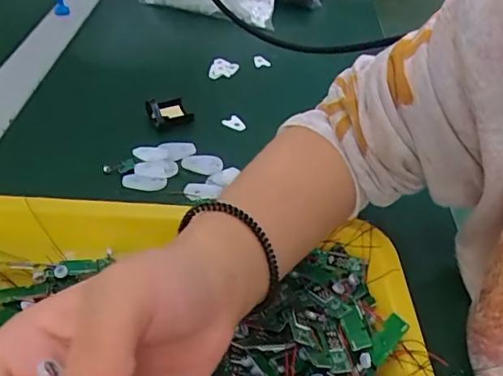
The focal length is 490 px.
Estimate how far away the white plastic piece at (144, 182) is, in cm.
41.3
